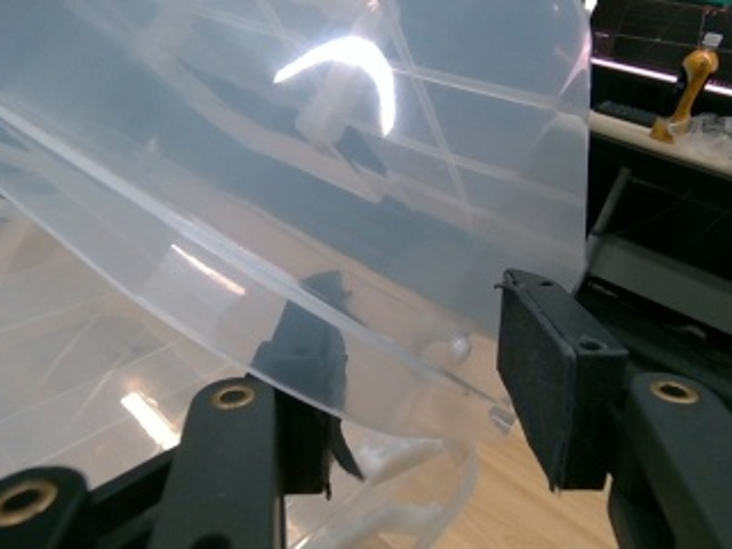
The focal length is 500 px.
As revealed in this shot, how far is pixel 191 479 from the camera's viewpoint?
0.188ft

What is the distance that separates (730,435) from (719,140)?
121.1 centimetres

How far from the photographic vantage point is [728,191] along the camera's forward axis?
85.9cm

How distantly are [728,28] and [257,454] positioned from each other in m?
1.55

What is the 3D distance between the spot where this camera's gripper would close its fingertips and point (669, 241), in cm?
178.2

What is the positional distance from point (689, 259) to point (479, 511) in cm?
162.2

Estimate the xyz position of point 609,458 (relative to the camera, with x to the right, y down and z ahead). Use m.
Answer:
(0.037, 0.028, 0.075)

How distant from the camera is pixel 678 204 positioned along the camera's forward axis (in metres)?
1.54

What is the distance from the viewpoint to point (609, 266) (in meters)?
1.54

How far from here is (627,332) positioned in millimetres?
1736

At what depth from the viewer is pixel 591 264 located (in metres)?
1.57

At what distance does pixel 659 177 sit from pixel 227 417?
1060 millimetres

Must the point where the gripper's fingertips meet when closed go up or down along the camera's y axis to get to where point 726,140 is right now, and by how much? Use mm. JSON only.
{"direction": "up", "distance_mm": 287}

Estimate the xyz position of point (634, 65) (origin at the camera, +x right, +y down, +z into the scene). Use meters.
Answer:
(0.733, -0.570, 1.323)

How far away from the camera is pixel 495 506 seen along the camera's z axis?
30.9 cm

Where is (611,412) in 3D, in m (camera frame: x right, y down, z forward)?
(0.037, 0.021, 0.072)

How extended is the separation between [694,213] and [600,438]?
1.79m

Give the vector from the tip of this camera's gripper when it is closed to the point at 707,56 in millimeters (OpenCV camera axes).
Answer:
(690, -455, 879)

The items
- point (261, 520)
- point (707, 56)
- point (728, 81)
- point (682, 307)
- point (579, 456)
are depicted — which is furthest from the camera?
point (682, 307)

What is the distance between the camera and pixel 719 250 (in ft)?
5.06

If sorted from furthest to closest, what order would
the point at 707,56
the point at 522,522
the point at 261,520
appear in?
the point at 707,56
the point at 522,522
the point at 261,520

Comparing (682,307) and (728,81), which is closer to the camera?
(728,81)

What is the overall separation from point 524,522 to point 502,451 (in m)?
0.05

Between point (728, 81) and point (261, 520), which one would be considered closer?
point (261, 520)

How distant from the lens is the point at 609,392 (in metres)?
0.07

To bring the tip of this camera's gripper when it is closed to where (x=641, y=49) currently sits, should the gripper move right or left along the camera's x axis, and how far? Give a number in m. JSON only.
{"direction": "right", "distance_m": 0.726}
